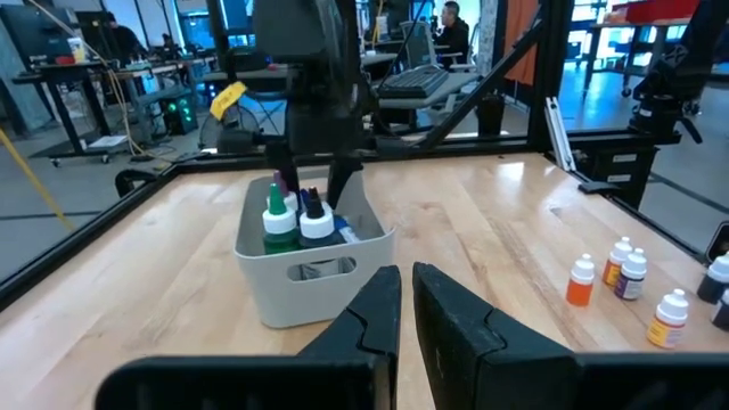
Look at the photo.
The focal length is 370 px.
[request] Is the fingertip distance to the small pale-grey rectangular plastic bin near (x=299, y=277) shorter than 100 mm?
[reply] no
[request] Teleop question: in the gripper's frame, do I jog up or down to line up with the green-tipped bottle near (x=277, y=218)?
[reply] down
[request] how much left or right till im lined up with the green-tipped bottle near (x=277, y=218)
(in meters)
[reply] 0.084 m left
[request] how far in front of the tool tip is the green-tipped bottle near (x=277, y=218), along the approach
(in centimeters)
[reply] approx. 18.3 cm
